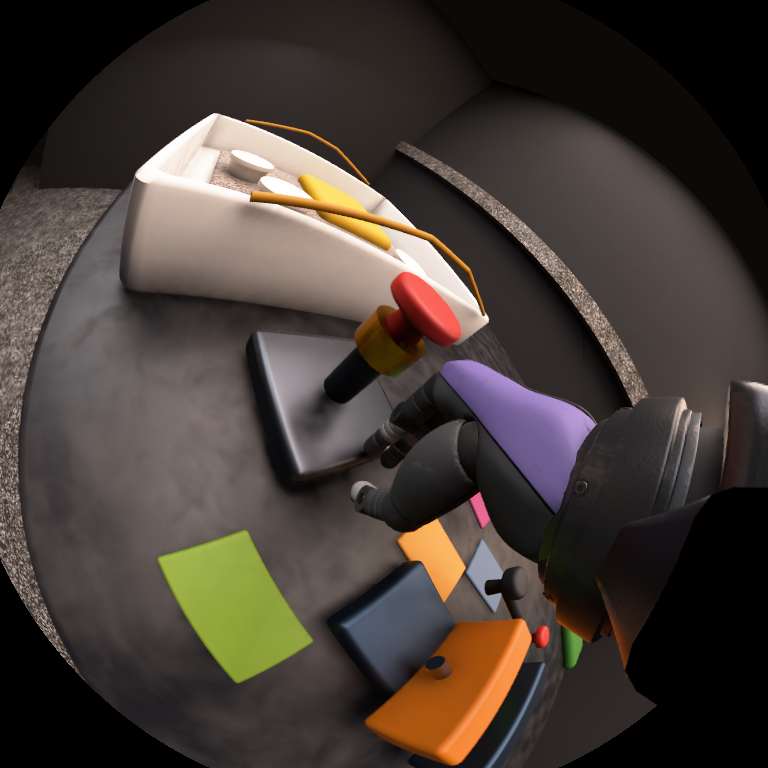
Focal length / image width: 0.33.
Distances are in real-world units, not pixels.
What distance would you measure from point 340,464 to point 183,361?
136mm

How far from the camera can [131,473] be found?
85 millimetres

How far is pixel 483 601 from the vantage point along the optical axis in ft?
0.649

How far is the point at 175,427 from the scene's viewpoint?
0.390 ft

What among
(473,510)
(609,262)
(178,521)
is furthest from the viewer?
(609,262)

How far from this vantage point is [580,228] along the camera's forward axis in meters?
0.922

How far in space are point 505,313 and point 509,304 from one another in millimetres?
58

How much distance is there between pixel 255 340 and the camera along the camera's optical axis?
16.9 cm

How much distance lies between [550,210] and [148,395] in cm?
176.5

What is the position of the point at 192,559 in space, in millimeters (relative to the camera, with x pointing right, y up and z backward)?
(-100, -92, -83)

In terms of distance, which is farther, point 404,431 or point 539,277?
point 539,277

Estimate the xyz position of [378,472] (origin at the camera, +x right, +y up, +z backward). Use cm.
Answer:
(-0.5, -7.8, -21.6)

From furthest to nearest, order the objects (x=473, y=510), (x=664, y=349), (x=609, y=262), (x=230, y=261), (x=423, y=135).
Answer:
(x=423, y=135) > (x=609, y=262) > (x=664, y=349) > (x=473, y=510) > (x=230, y=261)

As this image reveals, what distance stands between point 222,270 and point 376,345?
145 mm

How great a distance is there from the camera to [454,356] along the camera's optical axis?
0.521 meters

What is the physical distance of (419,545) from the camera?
191 millimetres

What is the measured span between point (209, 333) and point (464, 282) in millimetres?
1524

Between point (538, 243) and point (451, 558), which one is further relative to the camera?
point (538, 243)

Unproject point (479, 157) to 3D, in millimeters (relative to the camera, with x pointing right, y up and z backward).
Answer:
(690, 1637, -1227)

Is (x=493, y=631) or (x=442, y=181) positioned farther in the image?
(x=442, y=181)

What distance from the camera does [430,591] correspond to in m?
0.149

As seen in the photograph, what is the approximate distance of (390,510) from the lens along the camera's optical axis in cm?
9.8

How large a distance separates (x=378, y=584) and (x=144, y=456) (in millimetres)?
175
